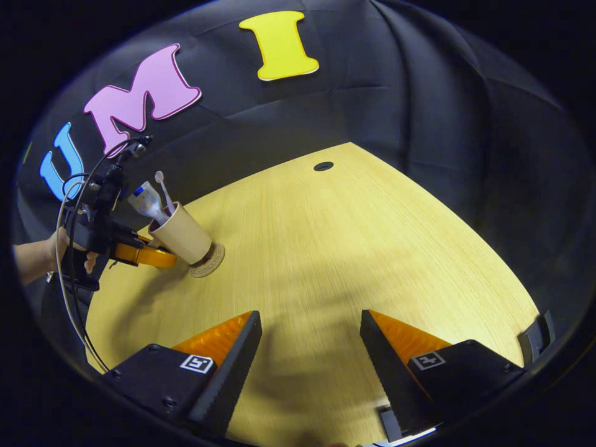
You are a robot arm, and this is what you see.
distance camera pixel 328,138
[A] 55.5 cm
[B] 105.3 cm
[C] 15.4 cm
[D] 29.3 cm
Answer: A
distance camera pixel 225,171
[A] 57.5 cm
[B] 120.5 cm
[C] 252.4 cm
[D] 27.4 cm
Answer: A
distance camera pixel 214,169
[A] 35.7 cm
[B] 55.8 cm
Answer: B
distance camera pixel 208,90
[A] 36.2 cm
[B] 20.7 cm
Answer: A
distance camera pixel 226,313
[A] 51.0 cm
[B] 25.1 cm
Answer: B
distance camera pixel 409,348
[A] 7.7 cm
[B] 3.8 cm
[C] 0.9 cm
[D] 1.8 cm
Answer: A
